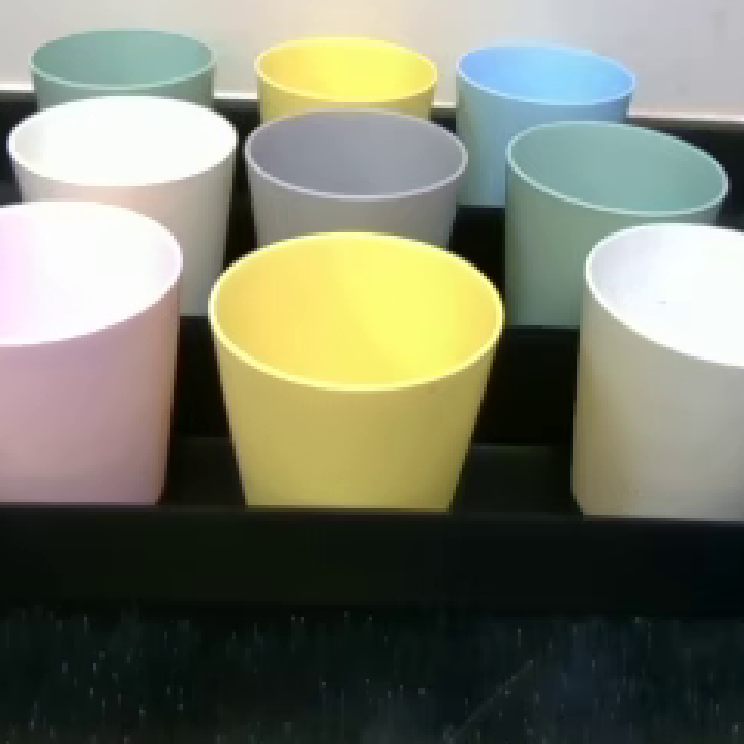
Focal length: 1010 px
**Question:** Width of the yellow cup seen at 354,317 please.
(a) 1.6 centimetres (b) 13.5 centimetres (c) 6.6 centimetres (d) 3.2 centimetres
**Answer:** c

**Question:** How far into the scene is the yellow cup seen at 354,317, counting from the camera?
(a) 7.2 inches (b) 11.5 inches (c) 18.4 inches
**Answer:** b

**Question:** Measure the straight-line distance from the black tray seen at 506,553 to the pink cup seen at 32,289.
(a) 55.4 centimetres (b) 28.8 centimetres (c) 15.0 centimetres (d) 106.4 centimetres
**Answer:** c

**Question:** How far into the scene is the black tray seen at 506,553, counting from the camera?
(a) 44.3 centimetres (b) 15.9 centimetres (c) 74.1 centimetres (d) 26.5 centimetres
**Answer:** d

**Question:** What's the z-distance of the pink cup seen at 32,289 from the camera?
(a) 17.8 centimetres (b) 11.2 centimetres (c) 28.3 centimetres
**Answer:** c

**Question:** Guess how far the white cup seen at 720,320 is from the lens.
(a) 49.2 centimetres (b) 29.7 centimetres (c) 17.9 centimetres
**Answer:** b

